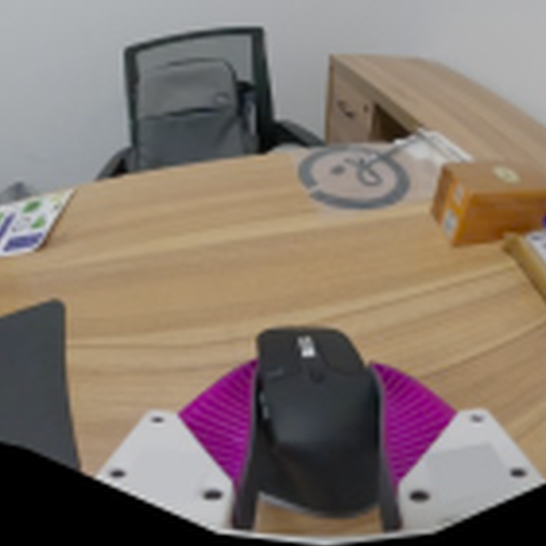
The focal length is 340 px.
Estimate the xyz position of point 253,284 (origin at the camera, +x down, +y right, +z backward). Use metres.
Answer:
(0.012, -0.019, -0.334)

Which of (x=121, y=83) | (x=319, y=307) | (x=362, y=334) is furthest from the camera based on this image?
(x=121, y=83)

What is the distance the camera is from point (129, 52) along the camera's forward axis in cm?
75.7

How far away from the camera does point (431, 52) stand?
1.09 meters

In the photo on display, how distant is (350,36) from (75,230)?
148.4 cm

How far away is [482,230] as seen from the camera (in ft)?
1.11

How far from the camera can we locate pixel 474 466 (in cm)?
6.8

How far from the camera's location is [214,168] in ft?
1.61

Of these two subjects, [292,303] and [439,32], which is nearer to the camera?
[292,303]

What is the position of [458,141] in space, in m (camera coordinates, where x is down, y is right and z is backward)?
(-0.250, 0.351, -0.543)

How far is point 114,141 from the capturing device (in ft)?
4.84

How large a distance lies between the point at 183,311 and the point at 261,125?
745 millimetres

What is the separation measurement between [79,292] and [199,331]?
15.8 cm

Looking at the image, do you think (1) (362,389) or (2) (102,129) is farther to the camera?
(2) (102,129)

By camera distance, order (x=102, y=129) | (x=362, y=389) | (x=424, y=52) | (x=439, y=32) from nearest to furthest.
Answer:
(x=362, y=389) < (x=439, y=32) < (x=424, y=52) < (x=102, y=129)

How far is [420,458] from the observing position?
7.9 cm

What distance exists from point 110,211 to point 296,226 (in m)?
0.26

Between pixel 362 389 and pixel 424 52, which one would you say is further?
pixel 424 52

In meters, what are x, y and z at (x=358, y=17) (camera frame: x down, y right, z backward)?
(-1.175, 0.351, -1.201)

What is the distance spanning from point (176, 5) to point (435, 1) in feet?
3.65

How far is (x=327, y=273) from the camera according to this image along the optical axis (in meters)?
0.34

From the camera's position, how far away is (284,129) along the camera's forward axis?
0.91 meters

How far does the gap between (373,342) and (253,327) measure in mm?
106
